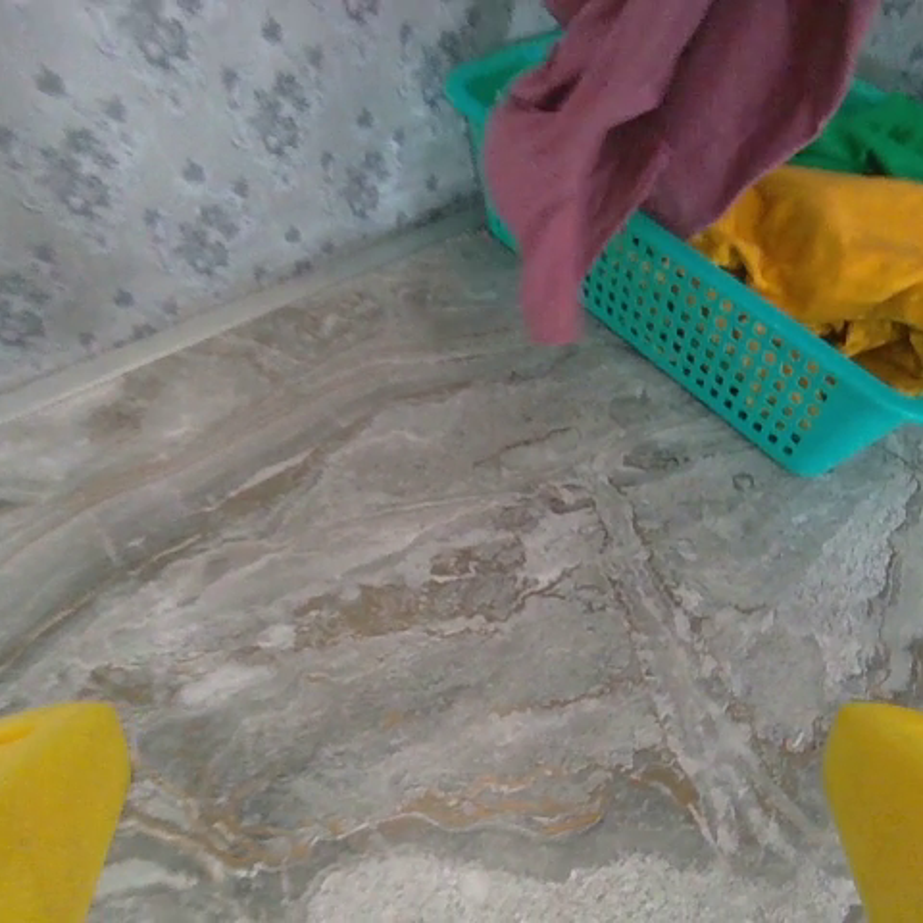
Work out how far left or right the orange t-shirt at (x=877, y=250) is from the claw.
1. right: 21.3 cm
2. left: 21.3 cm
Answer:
1
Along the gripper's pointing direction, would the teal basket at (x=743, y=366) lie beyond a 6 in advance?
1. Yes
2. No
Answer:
1
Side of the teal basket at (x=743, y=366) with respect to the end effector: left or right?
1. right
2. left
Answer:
1
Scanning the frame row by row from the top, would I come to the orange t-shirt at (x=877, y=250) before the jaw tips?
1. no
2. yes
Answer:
2
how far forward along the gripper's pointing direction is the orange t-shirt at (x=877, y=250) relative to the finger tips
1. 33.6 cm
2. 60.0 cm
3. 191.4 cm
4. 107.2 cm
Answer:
1
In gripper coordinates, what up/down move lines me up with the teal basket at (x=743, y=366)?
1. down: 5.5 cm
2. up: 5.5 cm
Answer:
1
